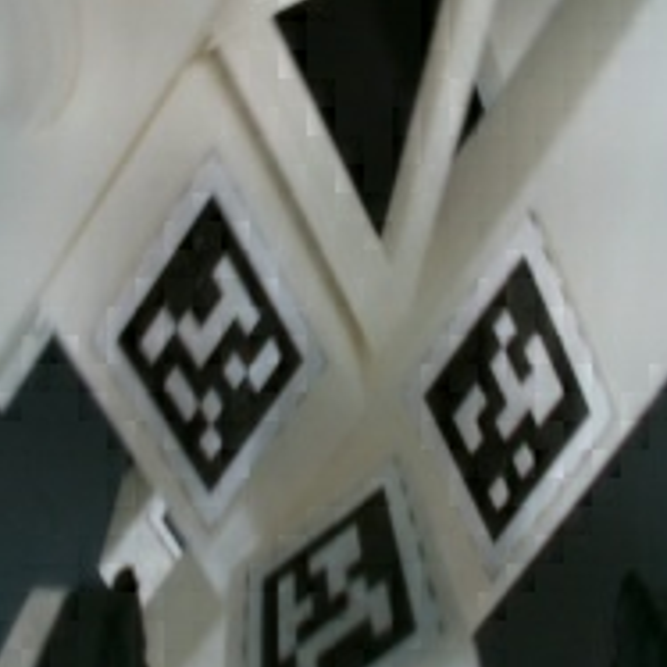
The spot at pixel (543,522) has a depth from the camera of ten centimetres.
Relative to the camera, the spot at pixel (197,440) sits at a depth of nine centimetres.
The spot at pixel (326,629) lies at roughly eight centimetres from the camera.
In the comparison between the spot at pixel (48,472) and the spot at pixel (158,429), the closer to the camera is the spot at pixel (158,429).
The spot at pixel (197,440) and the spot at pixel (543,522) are six centimetres apart.
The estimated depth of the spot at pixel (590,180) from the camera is nine centimetres.
